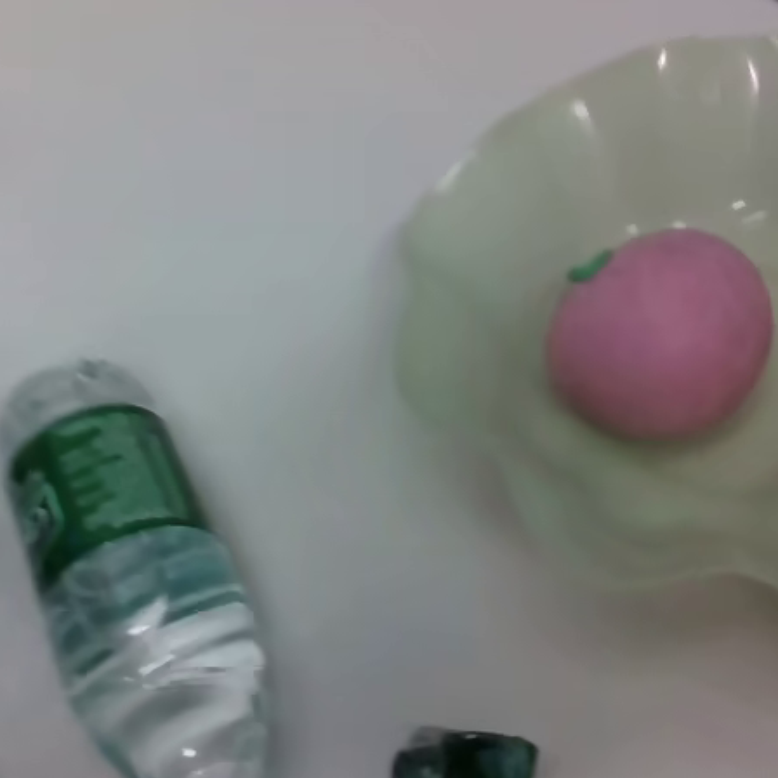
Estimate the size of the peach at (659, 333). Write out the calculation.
True span ≈ 5.8 cm
Opposite edges: (605, 266), (727, 418)
Span in the image = √((727 - 605)² + (418 - 266)²) = 195 px
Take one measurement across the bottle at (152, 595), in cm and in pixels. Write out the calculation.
True span ≈ 5.8 cm
Opposite edges: (47, 625), (238, 571)
Span in the image = √((238 - 47)² + (625 - 571)²) = 198 px
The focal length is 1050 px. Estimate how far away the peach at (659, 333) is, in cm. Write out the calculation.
Depth = focal length · true span / span in the image = 1050 · 5.8 / 195 = 31.2 cm
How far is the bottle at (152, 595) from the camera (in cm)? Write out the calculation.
Depth = focal length · true span / span in the image = 1050 · 5.8 / 198 = 30.8 cm
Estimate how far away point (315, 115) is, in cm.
48.4
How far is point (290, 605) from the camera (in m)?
0.346
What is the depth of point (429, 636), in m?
0.329
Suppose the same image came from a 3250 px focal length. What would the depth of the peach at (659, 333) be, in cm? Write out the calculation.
Depth = focal length · true span / span in the image = 3250 · 5.8 / 195 = 96.7 cm
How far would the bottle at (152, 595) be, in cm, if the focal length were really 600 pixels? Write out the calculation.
Depth = focal length · true span / span in the image = 600 · 5.8 / 198 = 17.6 cm
